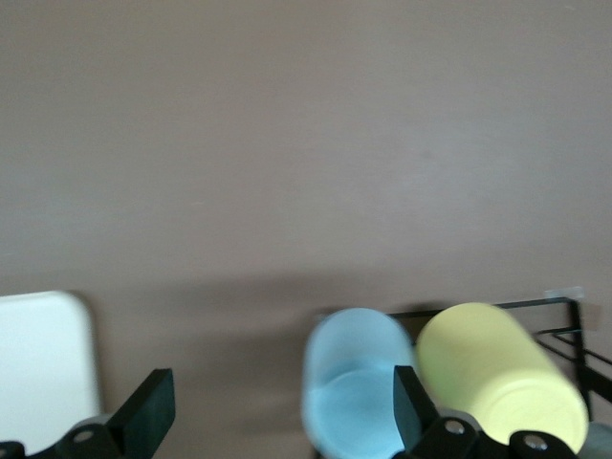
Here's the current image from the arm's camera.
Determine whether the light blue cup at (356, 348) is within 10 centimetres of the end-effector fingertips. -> Yes.
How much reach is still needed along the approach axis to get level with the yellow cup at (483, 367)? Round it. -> 3 centimetres.
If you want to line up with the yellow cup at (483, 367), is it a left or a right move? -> Right.
